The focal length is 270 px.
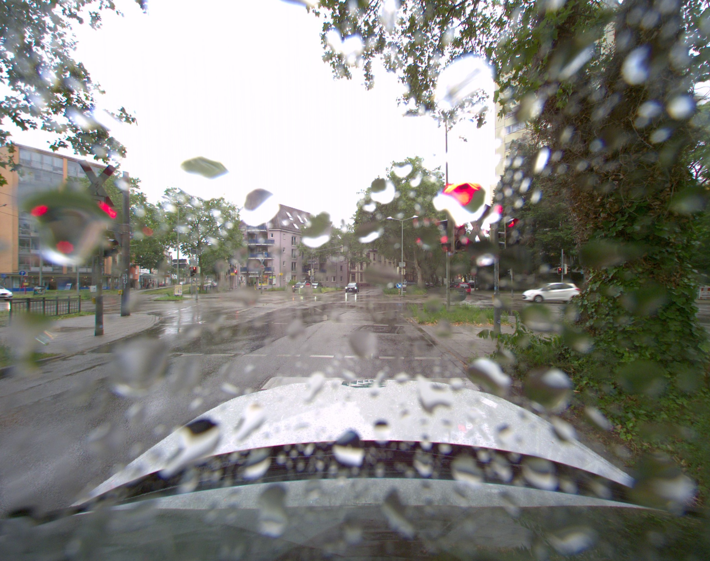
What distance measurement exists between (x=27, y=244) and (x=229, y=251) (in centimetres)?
3687

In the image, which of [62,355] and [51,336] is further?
[51,336]

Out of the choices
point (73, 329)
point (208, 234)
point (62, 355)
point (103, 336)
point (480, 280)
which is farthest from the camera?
point (480, 280)

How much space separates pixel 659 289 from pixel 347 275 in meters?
58.4

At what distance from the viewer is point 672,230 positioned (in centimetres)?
2264

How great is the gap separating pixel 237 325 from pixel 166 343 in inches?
107

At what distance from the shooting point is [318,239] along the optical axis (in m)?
58.5

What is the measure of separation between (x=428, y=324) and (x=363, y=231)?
29.4 m

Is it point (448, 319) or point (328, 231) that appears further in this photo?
point (328, 231)

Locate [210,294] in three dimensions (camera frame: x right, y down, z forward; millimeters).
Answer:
(-18137, 1918, 32250)

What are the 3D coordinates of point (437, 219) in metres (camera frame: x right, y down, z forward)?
(2.14, -1.62, 7.37)

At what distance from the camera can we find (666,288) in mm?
21700

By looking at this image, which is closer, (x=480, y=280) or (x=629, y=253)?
(x=629, y=253)

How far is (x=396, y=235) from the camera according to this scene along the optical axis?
124 ft

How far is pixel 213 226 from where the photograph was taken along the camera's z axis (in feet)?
118

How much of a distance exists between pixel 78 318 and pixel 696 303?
3787cm

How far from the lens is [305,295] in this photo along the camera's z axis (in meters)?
29.7

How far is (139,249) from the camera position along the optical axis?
8325mm

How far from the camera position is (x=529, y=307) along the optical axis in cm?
652

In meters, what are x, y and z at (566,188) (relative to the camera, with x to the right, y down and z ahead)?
(2.65, -1.15, 3.41)

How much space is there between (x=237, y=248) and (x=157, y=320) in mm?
28378

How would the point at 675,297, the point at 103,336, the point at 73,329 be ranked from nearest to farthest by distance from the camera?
the point at 103,336, the point at 73,329, the point at 675,297

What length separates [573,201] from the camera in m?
3.37
